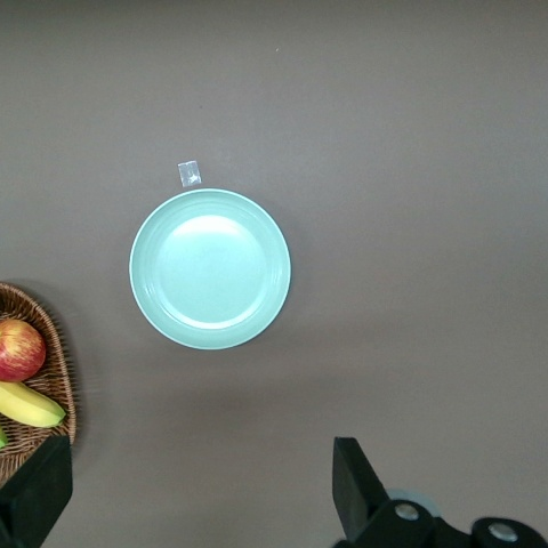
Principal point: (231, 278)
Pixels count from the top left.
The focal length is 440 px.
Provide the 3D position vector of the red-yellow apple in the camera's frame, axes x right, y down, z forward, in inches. (-10.1, 3.4, 19.8)
